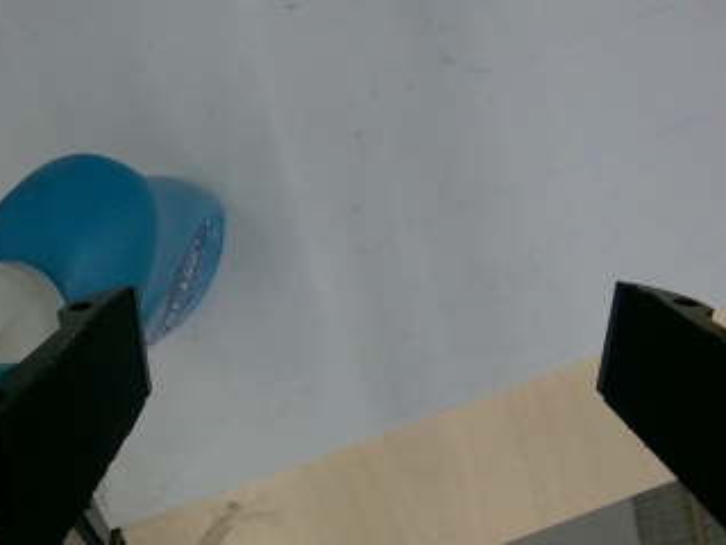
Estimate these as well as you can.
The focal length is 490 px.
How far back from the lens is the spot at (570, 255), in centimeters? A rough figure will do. 33 centimeters, roughly.
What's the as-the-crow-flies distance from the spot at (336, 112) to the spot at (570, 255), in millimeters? About 176 millimeters apart.
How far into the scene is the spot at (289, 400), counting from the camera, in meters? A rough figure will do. About 0.32 meters.
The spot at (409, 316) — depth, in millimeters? 321 millimeters or so.
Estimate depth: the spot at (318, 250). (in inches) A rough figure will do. Close to 12 inches.
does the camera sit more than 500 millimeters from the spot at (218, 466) no
